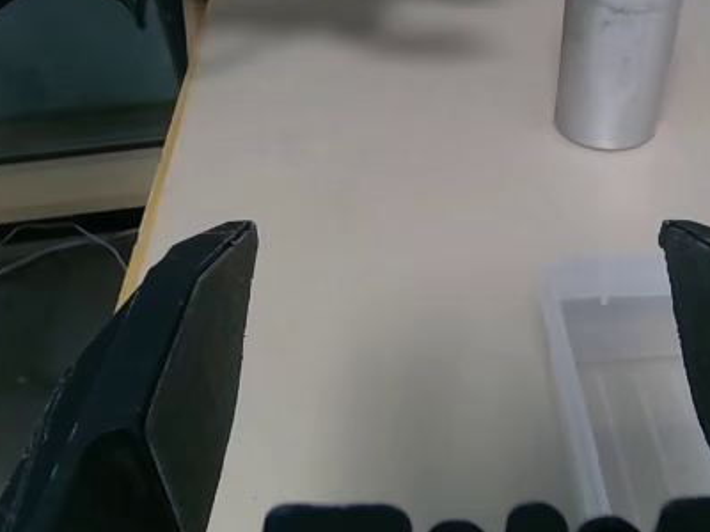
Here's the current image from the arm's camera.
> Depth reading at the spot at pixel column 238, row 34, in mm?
Roughly 483 millimetres.
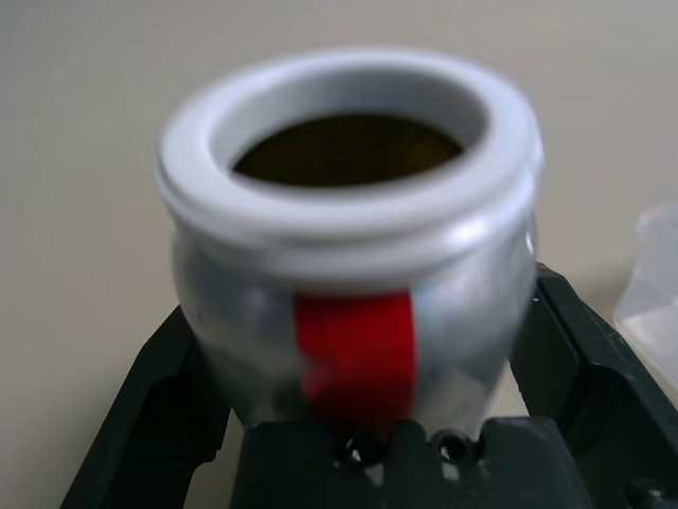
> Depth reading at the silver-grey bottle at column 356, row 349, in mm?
Roughly 64 millimetres.
